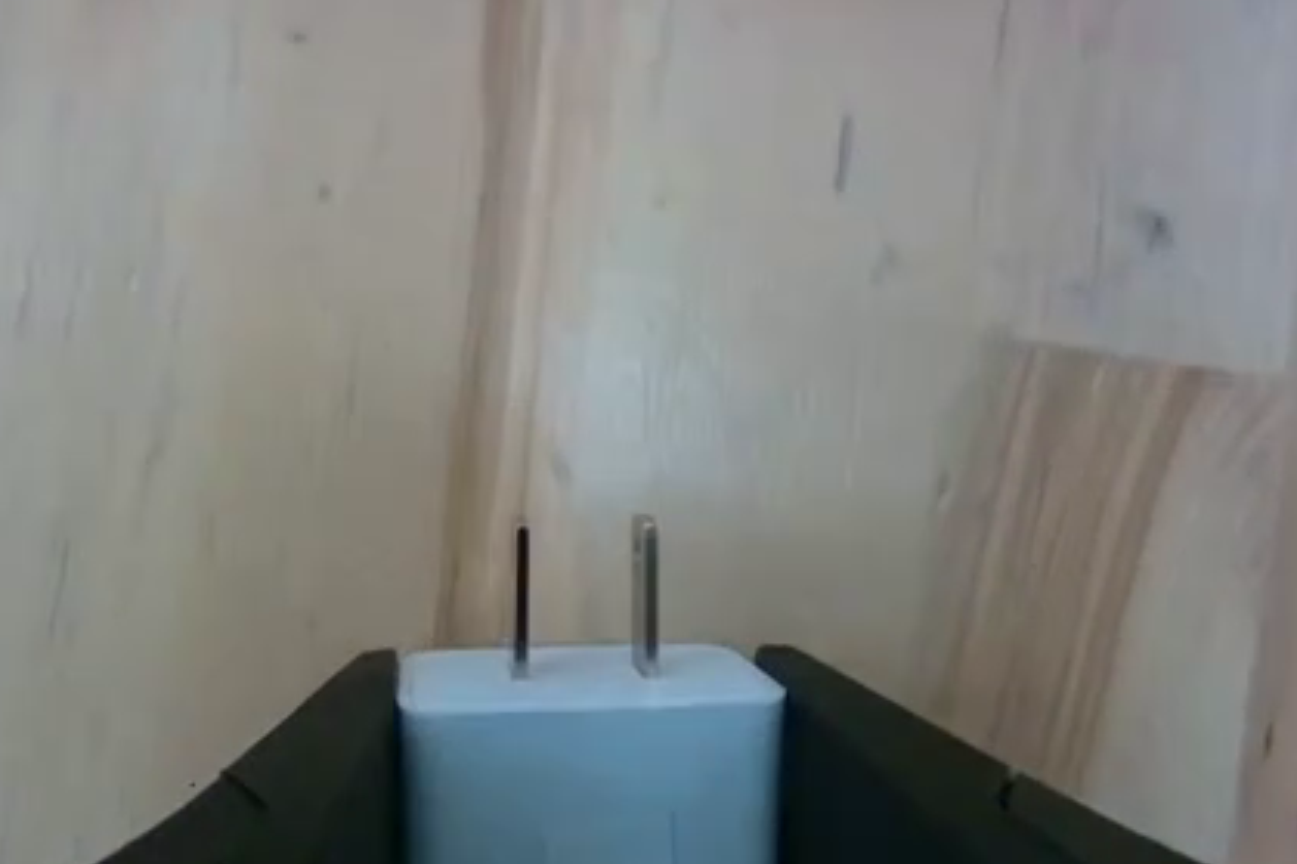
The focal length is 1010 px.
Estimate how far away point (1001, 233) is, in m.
0.113
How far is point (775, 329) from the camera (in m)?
0.112
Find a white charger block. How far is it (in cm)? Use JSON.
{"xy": [592, 775], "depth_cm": 8.5}
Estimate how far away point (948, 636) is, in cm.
11.5
